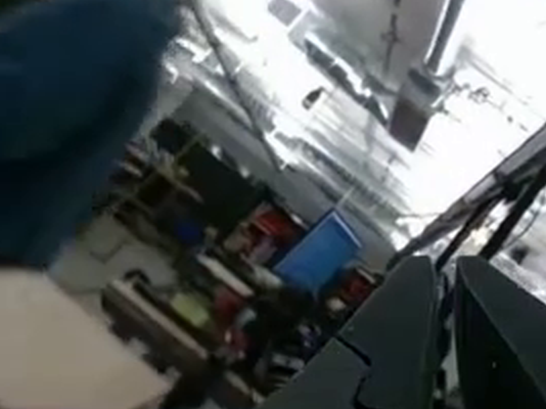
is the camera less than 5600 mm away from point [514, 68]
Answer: Yes.
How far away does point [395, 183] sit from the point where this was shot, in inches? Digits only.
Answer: 199.6
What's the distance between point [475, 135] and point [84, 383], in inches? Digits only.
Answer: 174.3
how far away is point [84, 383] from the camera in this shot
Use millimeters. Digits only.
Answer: 600
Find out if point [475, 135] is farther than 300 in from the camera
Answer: No.
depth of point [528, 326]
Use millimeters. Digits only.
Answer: 75
